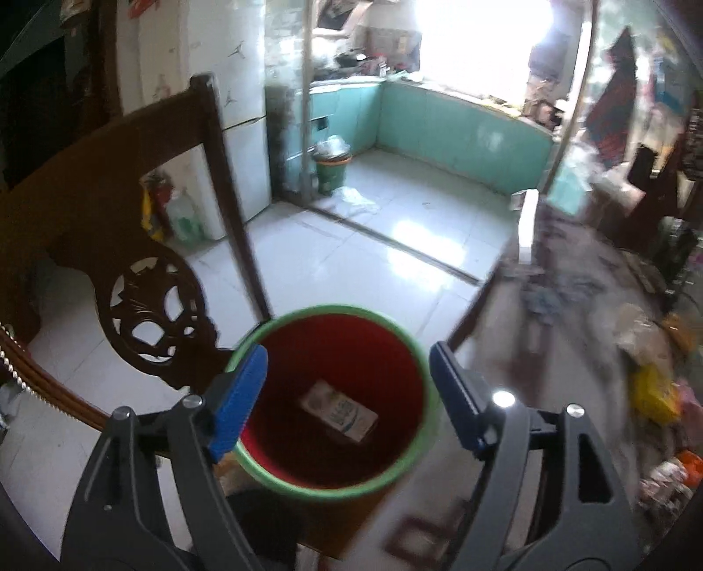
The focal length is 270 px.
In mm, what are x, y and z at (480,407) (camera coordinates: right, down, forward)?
(40, 41, 69)

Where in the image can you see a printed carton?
[339, 410]

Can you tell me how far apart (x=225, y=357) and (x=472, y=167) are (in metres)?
2.507

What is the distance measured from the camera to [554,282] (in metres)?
0.310

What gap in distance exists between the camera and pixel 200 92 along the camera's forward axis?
0.247 meters

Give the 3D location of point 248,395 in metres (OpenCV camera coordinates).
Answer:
(-0.038, 0.044, 0.088)

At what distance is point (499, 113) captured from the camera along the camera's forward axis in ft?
5.661

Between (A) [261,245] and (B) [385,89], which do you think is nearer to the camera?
(A) [261,245]

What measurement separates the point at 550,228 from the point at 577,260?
3.42 inches

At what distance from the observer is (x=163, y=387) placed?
82.4 cm

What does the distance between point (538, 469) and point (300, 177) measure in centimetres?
170.0

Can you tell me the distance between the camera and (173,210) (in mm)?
1238

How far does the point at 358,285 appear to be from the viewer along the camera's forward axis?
1.273m

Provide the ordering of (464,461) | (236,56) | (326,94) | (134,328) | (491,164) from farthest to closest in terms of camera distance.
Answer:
1. (491,164)
2. (326,94)
3. (236,56)
4. (134,328)
5. (464,461)

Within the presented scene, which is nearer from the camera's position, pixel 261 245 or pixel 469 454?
pixel 469 454

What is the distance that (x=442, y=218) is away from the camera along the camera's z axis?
1.746 meters

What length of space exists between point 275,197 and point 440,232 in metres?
1.112

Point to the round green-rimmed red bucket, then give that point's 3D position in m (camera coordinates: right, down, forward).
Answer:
[396, 475], at (0.043, 0.188, 0.202)

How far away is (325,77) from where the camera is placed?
1.497m
